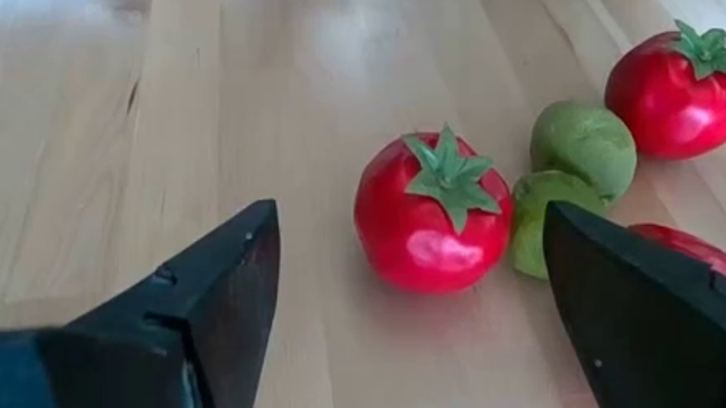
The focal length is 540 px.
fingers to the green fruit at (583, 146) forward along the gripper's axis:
15.2 cm.
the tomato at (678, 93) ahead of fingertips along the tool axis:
16.7 cm.
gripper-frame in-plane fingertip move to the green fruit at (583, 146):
9.7 cm to the right, 4.0 cm down.
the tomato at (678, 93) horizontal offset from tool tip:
14.8 cm to the right.
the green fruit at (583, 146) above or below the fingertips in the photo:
Above.
